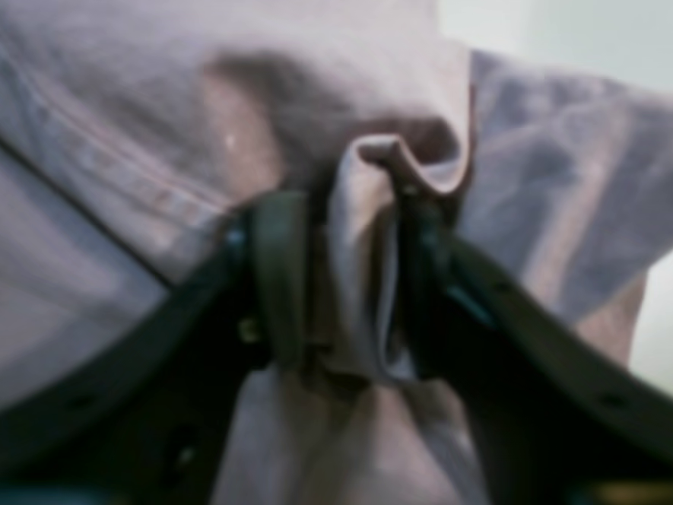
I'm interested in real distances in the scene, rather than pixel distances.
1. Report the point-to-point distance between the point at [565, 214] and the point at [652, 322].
~65 mm
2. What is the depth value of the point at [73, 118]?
~94 mm
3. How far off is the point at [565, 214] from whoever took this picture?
~94 mm
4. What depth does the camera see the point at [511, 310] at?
~69 mm
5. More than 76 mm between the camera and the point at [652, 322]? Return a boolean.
true
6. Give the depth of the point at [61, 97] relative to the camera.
~94 mm
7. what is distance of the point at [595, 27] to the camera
~140 mm
